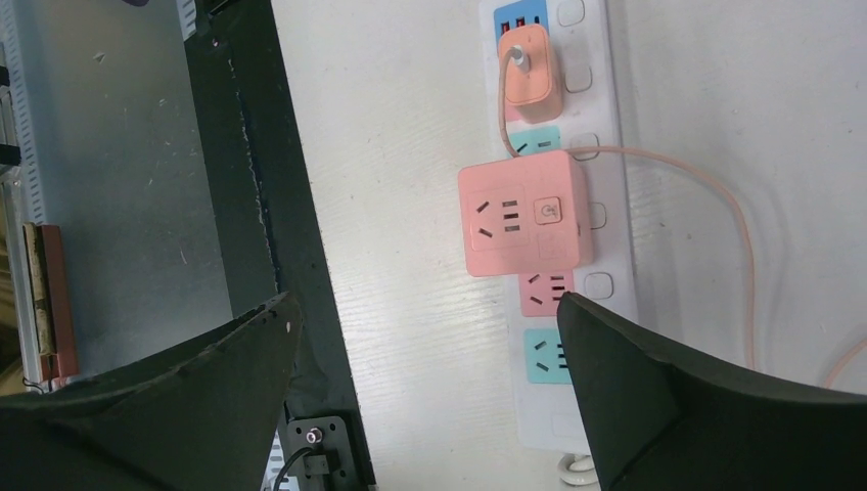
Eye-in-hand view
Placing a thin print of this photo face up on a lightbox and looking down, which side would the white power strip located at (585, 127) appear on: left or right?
Right.

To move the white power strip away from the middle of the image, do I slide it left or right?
Right.

